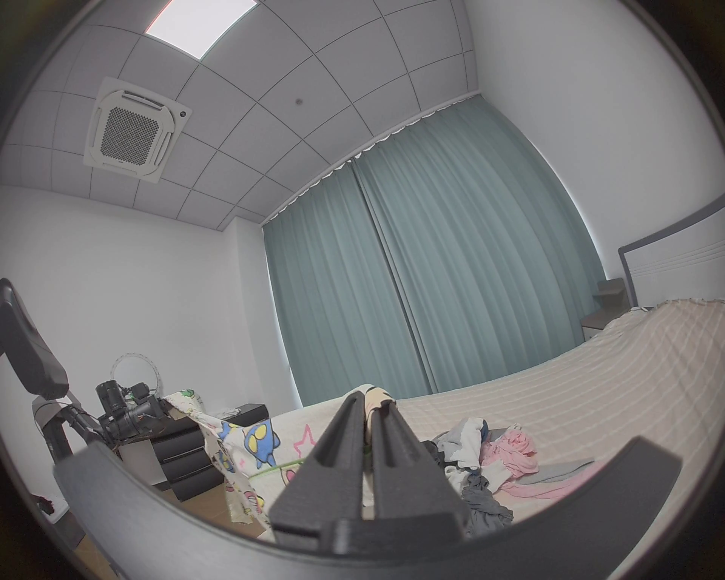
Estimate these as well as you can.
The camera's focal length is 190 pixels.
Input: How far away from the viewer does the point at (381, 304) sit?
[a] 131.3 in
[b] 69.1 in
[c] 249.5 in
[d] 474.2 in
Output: b
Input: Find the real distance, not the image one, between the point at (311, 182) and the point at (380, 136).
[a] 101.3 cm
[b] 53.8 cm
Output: a
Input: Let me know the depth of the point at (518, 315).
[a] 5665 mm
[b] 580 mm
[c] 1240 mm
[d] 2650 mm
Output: c
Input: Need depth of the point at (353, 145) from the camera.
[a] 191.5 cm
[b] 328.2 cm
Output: a
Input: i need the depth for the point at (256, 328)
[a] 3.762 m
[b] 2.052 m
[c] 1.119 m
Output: b
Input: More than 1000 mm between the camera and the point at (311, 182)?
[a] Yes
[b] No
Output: a
